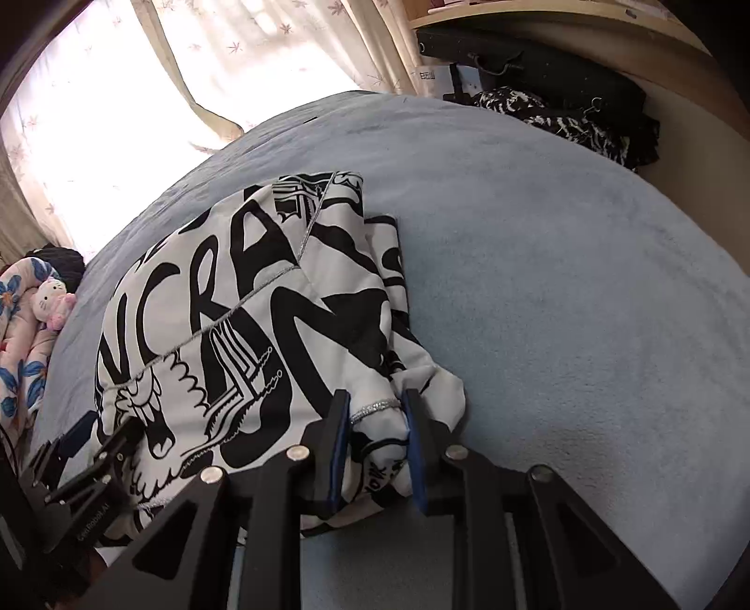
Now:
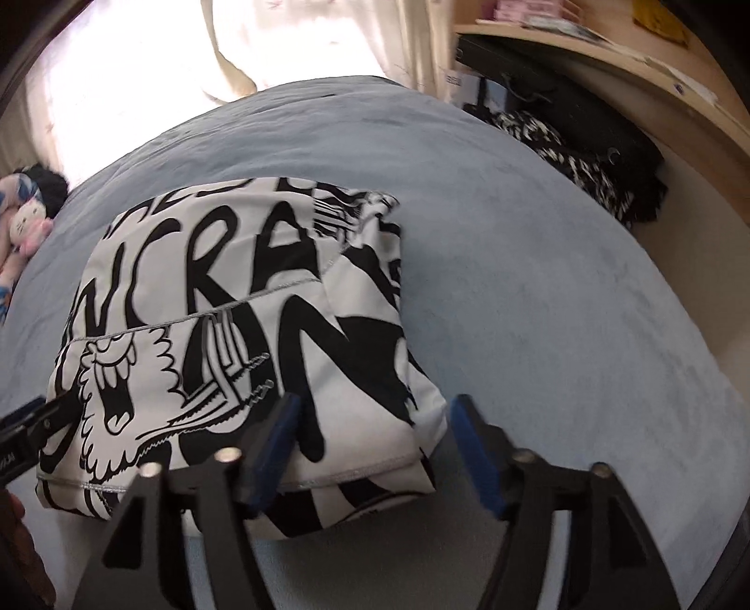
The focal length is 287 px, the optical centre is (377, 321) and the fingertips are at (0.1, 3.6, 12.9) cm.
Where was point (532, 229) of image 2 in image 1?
[531, 190]
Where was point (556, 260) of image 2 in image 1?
[562, 213]
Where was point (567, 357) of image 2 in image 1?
[595, 306]
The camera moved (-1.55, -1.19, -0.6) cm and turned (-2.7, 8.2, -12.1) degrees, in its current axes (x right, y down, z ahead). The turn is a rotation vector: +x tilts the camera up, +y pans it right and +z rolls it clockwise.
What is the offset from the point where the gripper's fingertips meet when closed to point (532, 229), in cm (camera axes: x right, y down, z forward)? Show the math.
Match in image 1: (531, 190)
Lens distortion: too large to triangulate
Depth by eye ≈ 21.9 cm
Right of the camera ≈ 13.8 cm
Down from the camera ≈ -8.2 cm
From the fingertips = (right, down, depth) - fingertips = (13.8, -8.2, 21.9) - (0.1, 3.6, 12.9) = (13.7, -11.8, 9.0) cm
If I closed now, would that point be between the fingertips? no
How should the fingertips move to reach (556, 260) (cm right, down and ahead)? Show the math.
Match in image 1: (562, 213)
Lens distortion: too large to triangulate
Depth by eye ≈ 19.6 cm
Right of the camera ≈ 14.5 cm
Down from the camera ≈ -5.0 cm
From the fingertips = (right, down, depth) - fingertips = (14.5, -5.0, 19.6) - (0.1, 3.6, 12.9) = (14.4, -8.6, 6.7) cm
If I closed now, would that point be between the fingertips? no
